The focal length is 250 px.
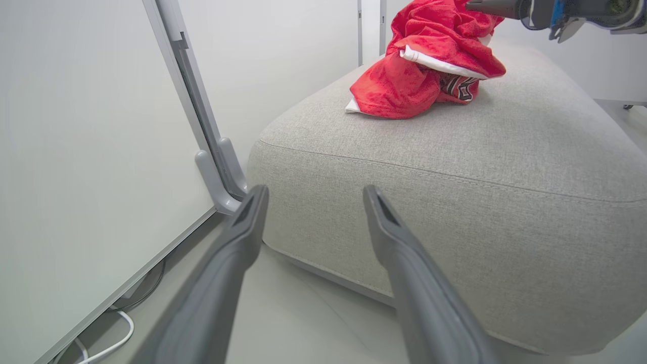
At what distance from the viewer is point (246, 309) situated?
20.15 inches

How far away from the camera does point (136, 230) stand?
50.9cm

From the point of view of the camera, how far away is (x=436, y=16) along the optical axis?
0.342 m

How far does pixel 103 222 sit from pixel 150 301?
0.220 meters

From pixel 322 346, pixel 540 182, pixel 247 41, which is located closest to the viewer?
pixel 540 182

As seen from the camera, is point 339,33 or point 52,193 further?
point 339,33

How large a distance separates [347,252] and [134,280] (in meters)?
0.485

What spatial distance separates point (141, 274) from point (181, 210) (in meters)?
0.159

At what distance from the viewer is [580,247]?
8.65 inches

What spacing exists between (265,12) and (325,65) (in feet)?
1.351

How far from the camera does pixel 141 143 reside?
49.0 cm

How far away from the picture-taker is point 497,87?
1.258 feet

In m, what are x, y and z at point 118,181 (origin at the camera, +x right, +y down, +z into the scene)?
(-0.397, 0.014, 0.464)

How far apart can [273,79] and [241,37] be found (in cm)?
16.9

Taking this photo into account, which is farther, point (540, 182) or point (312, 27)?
point (312, 27)

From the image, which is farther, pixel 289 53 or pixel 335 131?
pixel 289 53

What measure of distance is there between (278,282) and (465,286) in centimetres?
39.7

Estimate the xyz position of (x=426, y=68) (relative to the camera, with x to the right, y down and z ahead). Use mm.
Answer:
(130, -134, 308)

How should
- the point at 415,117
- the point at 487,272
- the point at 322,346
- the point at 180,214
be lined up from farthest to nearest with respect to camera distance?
the point at 180,214 > the point at 322,346 > the point at 415,117 > the point at 487,272

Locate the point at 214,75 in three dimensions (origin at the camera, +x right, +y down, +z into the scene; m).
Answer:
(-0.274, -0.250, 0.615)

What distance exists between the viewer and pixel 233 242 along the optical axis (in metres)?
0.076

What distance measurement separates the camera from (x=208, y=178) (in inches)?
25.58

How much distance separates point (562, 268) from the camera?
0.756 ft
